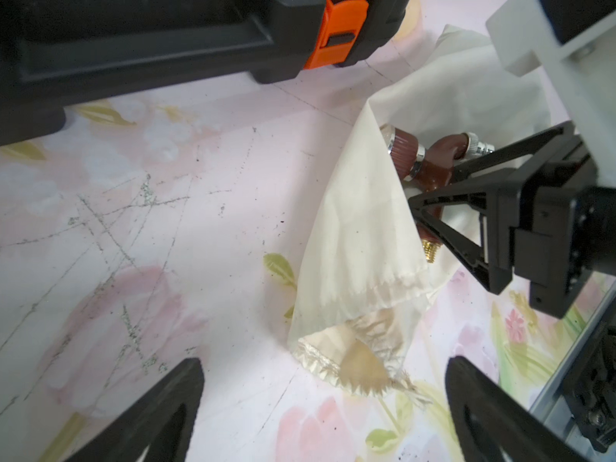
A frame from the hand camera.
how far the surface at (x=377, y=422) from the brown tap near (x=436, y=156)
Answer: 192mm
Tell me the distance from the viewpoint to the brown tap near (x=436, y=156).
Answer: 197mm
How far away does the surface at (x=377, y=422) sit from the point where this was shot?
Answer: 187mm
Camera distance of the surface at (x=296, y=392)?
Answer: 174mm
Work out how far the surface at (x=526, y=223) is from the camera's viewpoint.
Answer: 116mm
